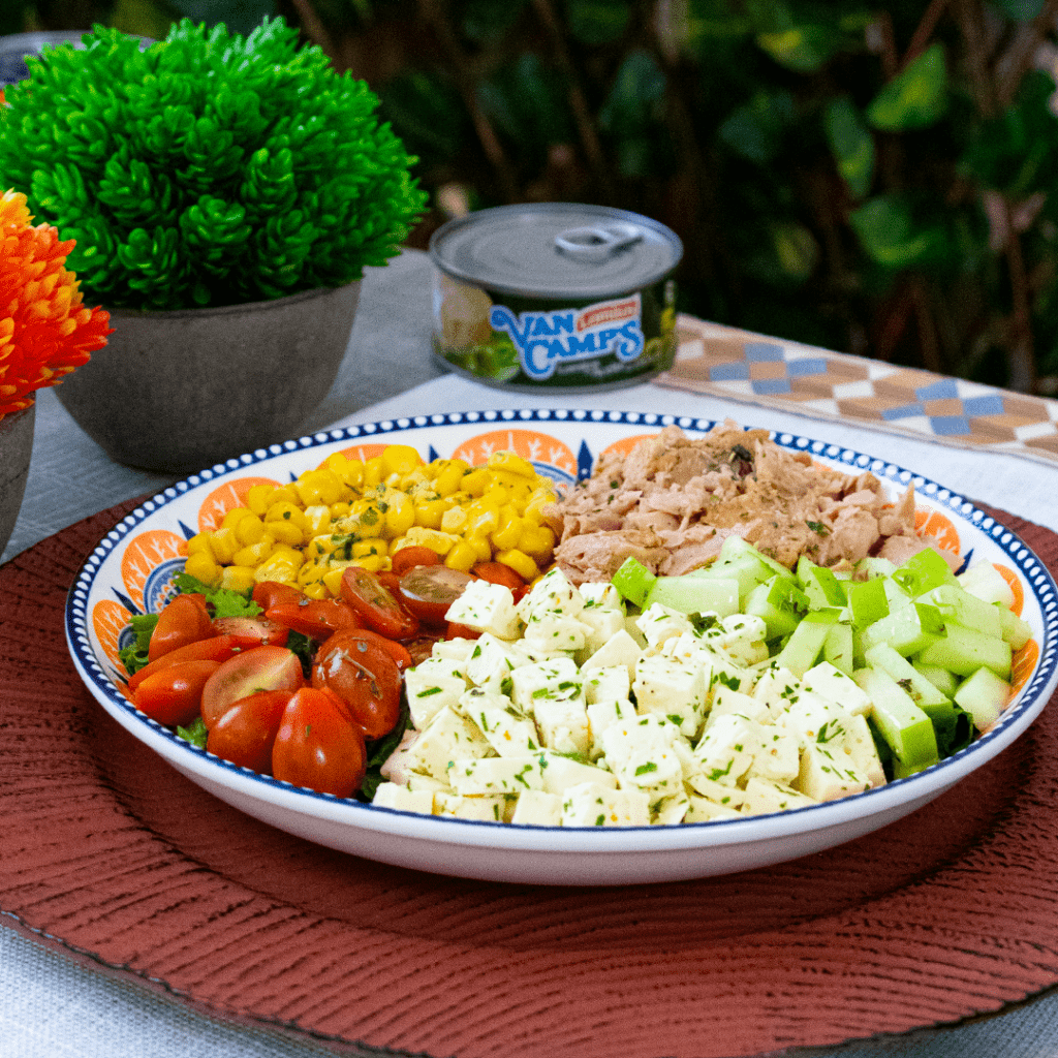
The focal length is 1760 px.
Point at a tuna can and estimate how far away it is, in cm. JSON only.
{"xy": [555, 297], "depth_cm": 59.4}
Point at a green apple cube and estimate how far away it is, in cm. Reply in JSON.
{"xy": [899, 720], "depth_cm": 41.1}
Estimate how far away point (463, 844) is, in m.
0.37
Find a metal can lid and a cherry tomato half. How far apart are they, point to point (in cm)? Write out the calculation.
Metal can lid: pixel (557, 251), depth ~ 63.4 cm
Cherry tomato half: pixel (188, 655), depth ~ 44.0 cm
Gap in the image plane ~ 16.2 cm
Depth gap = 63.4 - 44.0 = 19.4 cm
Straight-line distance = sqrt(gap in the image plane**2 + depth gap**2) = sqrt(16.2**2 + 19.4**2) = 25.3 cm
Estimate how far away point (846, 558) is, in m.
0.49
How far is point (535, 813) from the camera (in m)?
0.38
